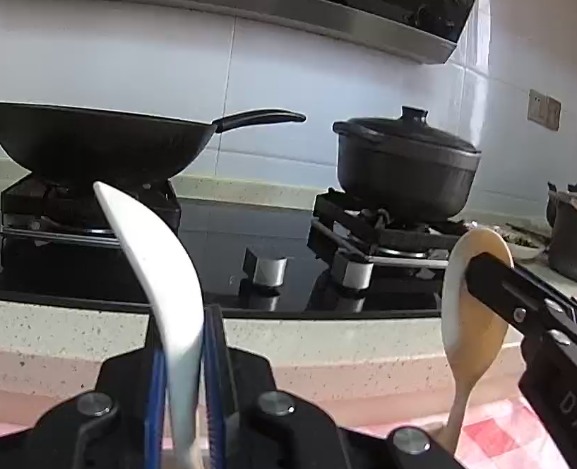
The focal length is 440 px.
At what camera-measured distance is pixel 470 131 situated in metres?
1.077

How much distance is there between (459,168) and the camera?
589 millimetres

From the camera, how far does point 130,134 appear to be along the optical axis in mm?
423

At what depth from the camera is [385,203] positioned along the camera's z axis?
619mm

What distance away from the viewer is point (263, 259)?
422mm

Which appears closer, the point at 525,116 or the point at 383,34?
the point at 383,34

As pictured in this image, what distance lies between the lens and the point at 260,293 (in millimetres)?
433

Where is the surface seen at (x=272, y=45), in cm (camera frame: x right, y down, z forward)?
(-2.0, -38.3, 83.6)

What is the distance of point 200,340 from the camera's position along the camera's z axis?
4.28 inches

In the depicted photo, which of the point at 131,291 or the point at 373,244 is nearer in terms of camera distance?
the point at 131,291

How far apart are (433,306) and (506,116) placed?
879 millimetres

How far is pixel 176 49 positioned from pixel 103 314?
62.1cm

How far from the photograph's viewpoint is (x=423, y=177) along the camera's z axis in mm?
587

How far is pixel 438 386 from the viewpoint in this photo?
0.389 metres

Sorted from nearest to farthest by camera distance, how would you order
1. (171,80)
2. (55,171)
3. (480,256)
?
(480,256) → (55,171) → (171,80)

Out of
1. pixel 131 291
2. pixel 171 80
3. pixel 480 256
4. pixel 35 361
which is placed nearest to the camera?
pixel 480 256

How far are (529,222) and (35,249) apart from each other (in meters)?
1.272

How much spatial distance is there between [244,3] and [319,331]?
609mm

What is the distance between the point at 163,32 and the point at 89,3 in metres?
0.160

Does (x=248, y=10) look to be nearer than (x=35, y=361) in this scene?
No

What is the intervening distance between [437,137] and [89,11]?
66.0 cm

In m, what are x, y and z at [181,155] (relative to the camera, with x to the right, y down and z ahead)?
(-0.126, -0.094, 0.500)

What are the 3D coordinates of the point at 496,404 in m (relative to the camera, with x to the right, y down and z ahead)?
(0.267, 0.205, 0.467)
